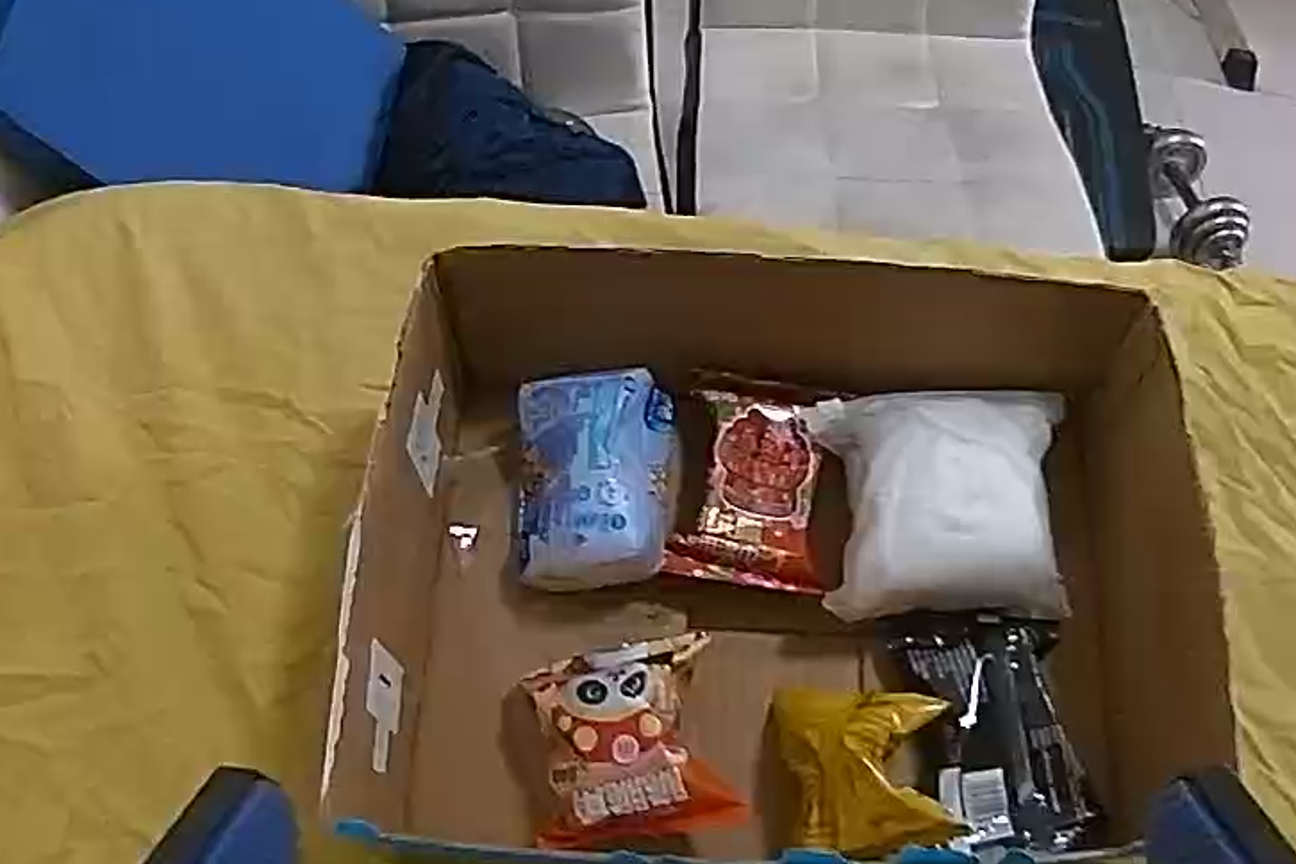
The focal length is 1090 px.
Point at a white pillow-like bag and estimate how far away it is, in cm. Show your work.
Position in the image: (952, 525)
Endpoints: (932, 393), (936, 607)
Apparent span = sqrt((936 - 932)^2 + (607 - 393)^2) = 214 px
True span: about 10.1 cm
Distance = focal length * true span / apparent span = 1090 * 10.1 / 214 = 51.4 cm
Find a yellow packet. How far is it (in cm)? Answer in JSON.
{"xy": [832, 734], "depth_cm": 43.6}
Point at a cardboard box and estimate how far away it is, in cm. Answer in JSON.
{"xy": [436, 727], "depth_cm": 47.3}
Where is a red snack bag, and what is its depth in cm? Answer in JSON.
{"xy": [743, 532], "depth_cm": 49.5}
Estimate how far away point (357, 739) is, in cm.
39.2
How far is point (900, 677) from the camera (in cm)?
49.7
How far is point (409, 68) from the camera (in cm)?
99.0
